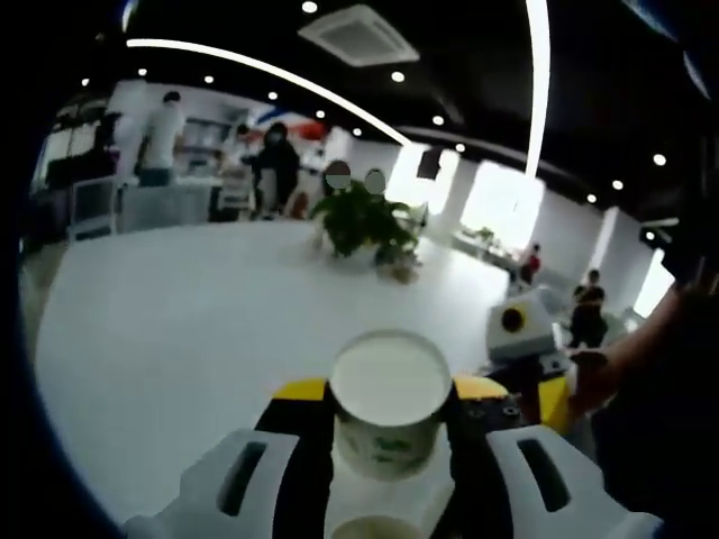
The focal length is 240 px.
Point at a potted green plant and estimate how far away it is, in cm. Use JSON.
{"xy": [357, 218], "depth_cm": 73.3}
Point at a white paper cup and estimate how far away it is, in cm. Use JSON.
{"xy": [390, 382], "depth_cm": 9.2}
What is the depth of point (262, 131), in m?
3.932
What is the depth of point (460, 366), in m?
0.489
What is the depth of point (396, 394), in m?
0.087
